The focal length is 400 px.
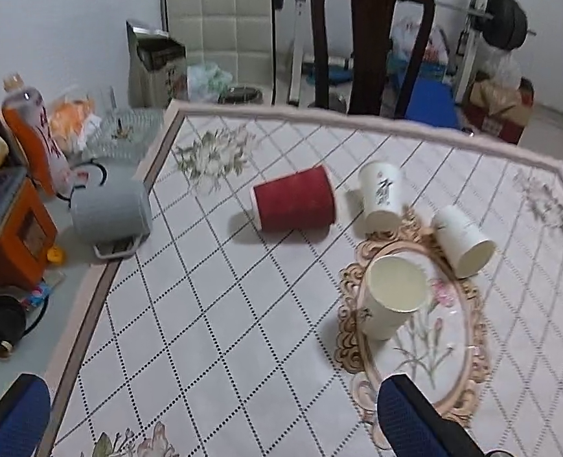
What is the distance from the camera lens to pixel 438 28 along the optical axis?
2.039m

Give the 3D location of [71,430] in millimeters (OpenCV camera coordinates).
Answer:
(-229, 228, 361)

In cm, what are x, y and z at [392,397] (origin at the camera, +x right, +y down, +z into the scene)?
(3.3, 4.7, 10.4)

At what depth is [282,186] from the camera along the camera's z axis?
20.96 inches

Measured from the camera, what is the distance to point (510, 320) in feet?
1.627

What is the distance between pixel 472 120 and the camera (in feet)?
7.019

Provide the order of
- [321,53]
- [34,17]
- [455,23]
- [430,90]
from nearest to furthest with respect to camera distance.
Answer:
[34,17] → [321,53] → [430,90] → [455,23]

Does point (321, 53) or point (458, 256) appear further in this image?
point (321, 53)

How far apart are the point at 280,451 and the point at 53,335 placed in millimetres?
322

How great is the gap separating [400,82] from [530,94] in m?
0.927

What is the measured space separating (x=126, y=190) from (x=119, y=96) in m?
0.703

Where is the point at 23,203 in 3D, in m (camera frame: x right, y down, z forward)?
(-0.338, -0.039, 0.449)

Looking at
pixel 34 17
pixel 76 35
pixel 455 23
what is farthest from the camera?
pixel 455 23

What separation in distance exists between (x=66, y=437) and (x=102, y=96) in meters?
0.632

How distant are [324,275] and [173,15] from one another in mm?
1213

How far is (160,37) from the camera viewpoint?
43.22 inches

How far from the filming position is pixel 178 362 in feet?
1.418

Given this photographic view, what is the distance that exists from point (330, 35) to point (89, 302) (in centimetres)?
232.0

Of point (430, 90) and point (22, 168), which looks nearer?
point (22, 168)

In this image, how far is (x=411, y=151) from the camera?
2.359ft

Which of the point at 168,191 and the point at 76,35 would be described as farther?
the point at 76,35

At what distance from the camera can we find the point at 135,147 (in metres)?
0.664

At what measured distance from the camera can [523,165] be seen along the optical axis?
0.738m
